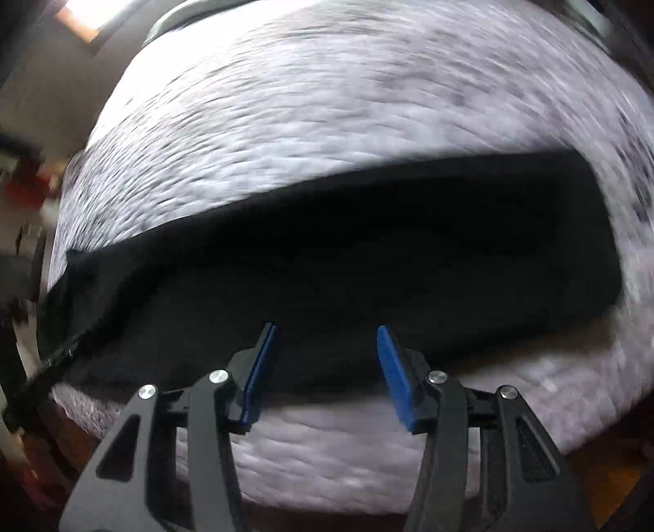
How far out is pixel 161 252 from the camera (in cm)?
19.8

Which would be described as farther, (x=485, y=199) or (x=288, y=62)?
(x=288, y=62)

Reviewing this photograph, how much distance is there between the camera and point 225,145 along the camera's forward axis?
0.215 m

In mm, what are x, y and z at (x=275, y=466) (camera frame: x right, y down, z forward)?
(-40, 150, 145)

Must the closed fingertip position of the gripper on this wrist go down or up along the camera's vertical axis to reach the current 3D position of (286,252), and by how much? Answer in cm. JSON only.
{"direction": "up", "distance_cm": 4.8}

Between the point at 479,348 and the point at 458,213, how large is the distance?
0.088 metres

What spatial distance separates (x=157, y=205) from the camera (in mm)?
231

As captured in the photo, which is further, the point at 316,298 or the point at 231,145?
the point at 231,145

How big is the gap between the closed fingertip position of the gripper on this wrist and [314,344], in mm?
33

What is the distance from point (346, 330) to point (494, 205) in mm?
132

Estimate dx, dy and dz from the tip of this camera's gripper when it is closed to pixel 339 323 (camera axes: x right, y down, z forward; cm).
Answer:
(0.6, -0.2, 2.8)

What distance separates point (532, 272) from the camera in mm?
128

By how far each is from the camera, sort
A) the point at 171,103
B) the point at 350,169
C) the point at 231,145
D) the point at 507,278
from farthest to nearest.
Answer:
the point at 171,103 > the point at 231,145 > the point at 350,169 > the point at 507,278

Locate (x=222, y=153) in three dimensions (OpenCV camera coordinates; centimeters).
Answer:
(-10.5, -11.5, 21.3)

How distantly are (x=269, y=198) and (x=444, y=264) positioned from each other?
127 mm

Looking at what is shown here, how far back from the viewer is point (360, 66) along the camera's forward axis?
7.44 inches

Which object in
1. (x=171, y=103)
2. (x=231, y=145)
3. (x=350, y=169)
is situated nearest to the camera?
(x=350, y=169)

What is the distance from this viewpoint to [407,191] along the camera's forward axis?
15.1 centimetres

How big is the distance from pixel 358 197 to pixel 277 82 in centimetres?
18.8

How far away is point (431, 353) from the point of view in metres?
0.138

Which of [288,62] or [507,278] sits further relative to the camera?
[288,62]

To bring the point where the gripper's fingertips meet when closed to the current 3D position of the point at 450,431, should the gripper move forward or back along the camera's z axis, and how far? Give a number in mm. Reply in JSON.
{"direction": "back", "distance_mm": 79}

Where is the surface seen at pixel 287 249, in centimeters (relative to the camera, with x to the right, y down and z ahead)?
(-2.8, -1.4, 17.5)

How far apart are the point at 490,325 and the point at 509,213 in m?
0.078

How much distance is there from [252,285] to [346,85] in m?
0.196

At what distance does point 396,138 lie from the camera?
0.536 feet

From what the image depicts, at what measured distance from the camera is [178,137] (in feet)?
0.821
